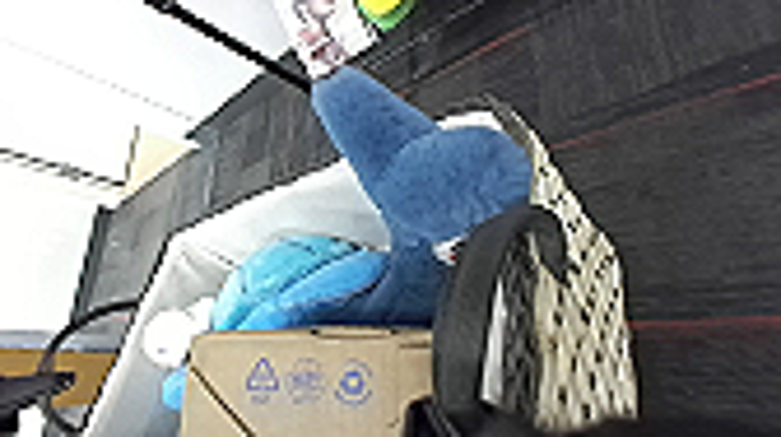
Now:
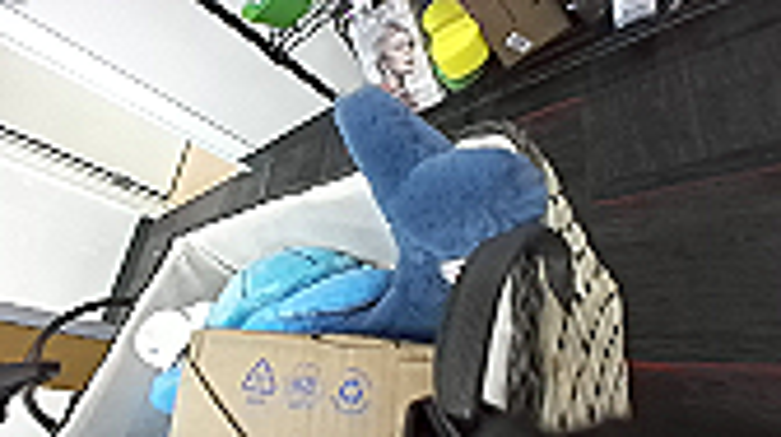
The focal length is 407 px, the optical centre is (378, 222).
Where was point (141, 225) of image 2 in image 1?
[100, 216]
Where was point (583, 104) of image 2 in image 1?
[532, 33]
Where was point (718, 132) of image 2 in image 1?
[684, 48]
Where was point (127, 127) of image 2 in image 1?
[64, 114]
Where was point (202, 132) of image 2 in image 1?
[133, 110]
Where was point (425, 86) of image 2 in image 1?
[351, 30]
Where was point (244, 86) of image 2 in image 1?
[166, 52]
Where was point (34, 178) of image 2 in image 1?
out of view
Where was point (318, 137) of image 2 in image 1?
[260, 103]
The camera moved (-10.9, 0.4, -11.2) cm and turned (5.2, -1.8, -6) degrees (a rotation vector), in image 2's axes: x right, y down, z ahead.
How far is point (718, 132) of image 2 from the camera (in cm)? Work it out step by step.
Same point in image 1: (684, 48)
Lens distortion: small
Corrected for the turn = (684, 48) rotated by (-5.2, 1.8, 6) degrees = (709, 119)
Disparity in y = 119 - 132 = -13 px
Pixels from centre = 119 - 222 = -103 px
Depth = (focal length · move down - pixels from centre · move ahead) / disparity = (407 · 0.4 - (-103) · (-11.2)) / (-13) = (162.8 - 1153.6) / (-13) = -990.8 / (-13) = 76.2 cm
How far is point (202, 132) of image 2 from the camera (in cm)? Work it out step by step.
Same point in image 1: (133, 110)
Lens distortion: small
Corrected for the turn = (133, 110) rotated by (-5.2, 1.8, 6) degrees = (166, 127)
Disparity in x = 166 - 202 = -36 px
Pixels from centre = 166 - 378 = -212 px
Depth = (focal length · move right - pixels from centre · move ahead) / disparity = (407 · (-10.9) - (-212) · (-11.2)) / (-36) = (-4436.3 - 2374.4) / (-36) = -6810.7 / (-36) = 189.2 cm
